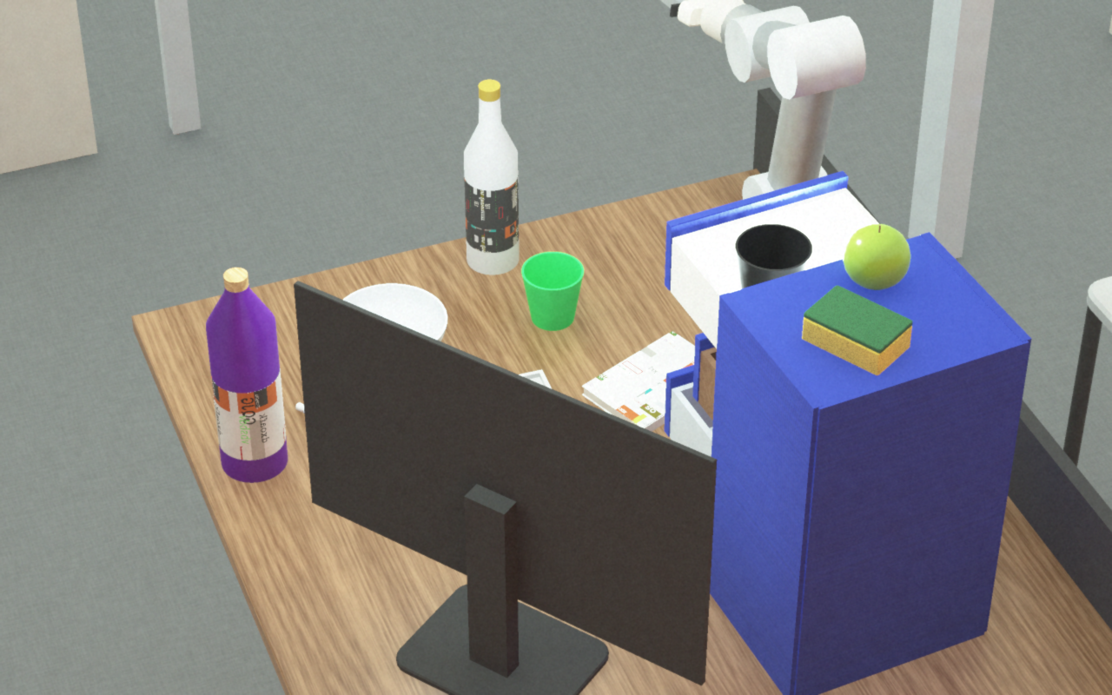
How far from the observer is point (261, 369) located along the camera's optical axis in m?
3.248

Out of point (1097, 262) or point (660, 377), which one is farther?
point (1097, 262)

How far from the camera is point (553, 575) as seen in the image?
296.5cm

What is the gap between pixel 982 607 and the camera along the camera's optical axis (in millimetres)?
3116

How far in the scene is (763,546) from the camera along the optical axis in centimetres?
300.3

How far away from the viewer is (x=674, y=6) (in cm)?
376.1

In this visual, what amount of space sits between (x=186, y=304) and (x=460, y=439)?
0.851 m

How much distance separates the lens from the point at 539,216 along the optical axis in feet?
16.637

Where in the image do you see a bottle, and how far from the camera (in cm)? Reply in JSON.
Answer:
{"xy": [491, 189], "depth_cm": 360.1}

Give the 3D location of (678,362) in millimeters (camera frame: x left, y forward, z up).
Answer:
(-167, 3523, -21)

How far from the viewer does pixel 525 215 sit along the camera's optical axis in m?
5.073

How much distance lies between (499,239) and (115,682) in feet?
3.409

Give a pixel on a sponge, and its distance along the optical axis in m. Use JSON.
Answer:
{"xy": [857, 330], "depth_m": 2.808}

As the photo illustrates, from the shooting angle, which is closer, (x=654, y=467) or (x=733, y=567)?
(x=654, y=467)

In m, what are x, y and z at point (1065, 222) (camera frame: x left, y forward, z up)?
(-1.001, 5.054, 0.245)

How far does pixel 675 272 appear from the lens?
307.3 centimetres

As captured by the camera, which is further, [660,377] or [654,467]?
[660,377]

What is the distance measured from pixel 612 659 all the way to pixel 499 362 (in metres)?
0.577

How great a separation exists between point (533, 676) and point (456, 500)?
0.252m
